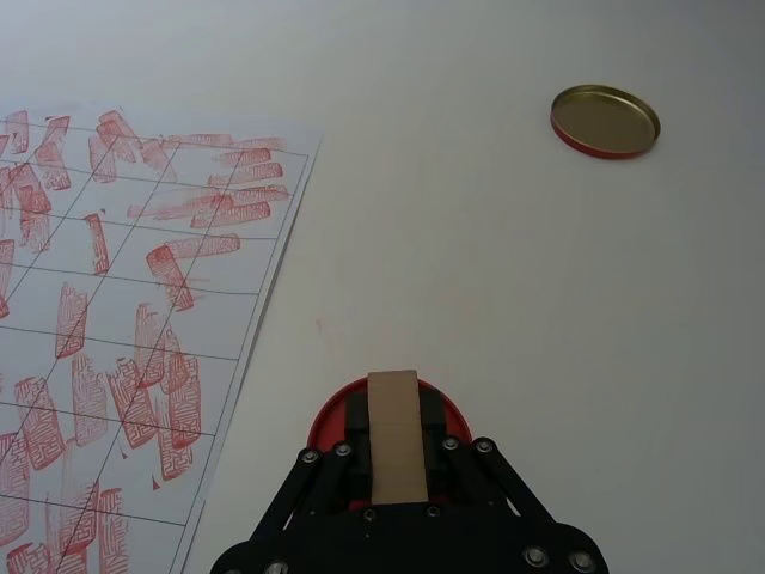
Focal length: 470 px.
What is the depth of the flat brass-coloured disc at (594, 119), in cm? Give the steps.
Actual span ≈ 6.5 cm
Edges: (551, 105), (656, 140)
Span in pixels = √((656 - 551)² + (140 - 105)²) = 111 px
Depth = focal length · actual span / span in pixels = 470 · 6.5 / 111 = 27.5 cm
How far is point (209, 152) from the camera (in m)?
0.272
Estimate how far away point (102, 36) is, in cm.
33.2
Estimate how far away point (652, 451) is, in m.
0.185
